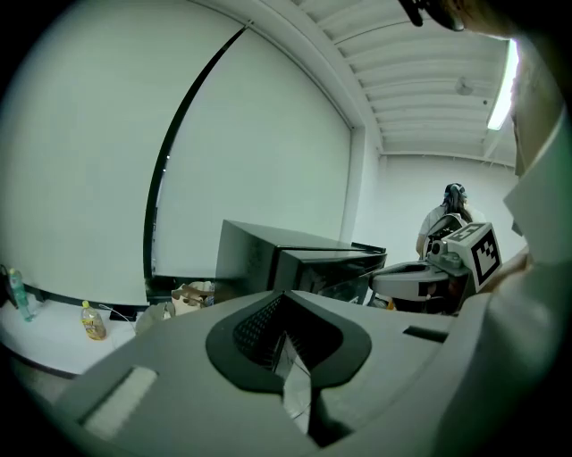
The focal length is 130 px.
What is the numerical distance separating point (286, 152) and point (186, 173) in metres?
0.681

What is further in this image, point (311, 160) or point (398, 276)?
point (311, 160)

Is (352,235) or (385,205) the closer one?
(352,235)

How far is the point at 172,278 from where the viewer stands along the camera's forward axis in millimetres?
588

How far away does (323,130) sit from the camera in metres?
1.155

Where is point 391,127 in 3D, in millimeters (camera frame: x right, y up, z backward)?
(1650, 1524, -1470)

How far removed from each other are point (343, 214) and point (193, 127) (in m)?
1.626

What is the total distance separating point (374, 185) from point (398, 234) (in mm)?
866

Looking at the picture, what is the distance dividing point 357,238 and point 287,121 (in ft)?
4.954

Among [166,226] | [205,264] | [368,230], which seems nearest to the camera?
[166,226]

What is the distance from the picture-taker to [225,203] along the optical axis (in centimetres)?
72.2

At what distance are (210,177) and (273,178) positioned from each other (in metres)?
0.414

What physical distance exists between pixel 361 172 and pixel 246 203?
4.681 feet

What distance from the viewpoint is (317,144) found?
1.125m

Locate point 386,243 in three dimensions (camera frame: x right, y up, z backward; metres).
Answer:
(1.664, -0.282, -1.873)

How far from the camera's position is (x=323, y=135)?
116.4 cm

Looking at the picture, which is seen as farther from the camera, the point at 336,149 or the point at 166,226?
the point at 336,149

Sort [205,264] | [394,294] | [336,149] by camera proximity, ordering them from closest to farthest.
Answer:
1. [394,294]
2. [205,264]
3. [336,149]

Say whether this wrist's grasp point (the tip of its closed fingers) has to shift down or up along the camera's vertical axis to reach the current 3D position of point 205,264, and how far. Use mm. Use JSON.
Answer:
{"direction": "down", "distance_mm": 169}

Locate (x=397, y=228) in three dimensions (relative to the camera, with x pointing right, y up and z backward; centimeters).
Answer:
(180.7, -3.5, -178.2)

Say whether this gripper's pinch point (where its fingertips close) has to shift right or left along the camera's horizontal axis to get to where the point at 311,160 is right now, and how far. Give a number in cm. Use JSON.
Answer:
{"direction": "right", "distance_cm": 23.5}

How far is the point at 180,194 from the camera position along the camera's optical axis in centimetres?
56.5

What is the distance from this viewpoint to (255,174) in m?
0.805

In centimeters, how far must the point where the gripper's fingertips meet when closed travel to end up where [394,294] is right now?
12.9

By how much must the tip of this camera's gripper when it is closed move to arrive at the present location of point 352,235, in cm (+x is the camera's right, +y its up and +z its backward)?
(79.2, -5.5, -135.8)

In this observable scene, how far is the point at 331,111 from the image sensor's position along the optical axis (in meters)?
1.194

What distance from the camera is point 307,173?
3.613 ft
